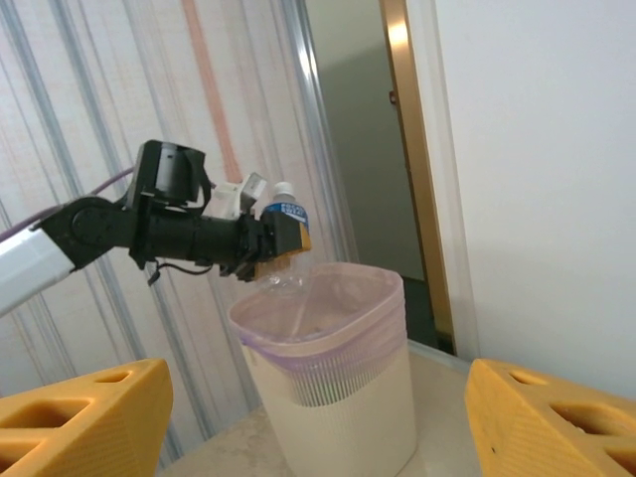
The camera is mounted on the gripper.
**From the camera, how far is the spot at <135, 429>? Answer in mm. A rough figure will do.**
78 millimeters from the camera.

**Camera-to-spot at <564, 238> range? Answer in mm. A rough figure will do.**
665 millimeters.

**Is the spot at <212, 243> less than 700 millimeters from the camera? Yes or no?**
yes

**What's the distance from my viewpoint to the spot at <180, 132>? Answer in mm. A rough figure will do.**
That's 779 millimeters.

